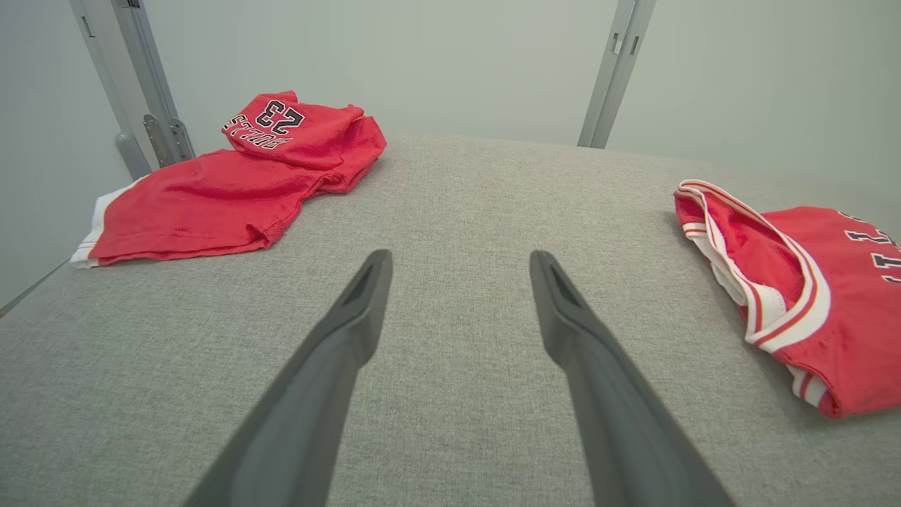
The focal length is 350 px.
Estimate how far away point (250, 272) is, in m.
0.236
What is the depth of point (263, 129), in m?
0.311
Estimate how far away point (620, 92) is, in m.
0.649
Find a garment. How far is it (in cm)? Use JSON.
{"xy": [211, 206], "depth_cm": 26.5}
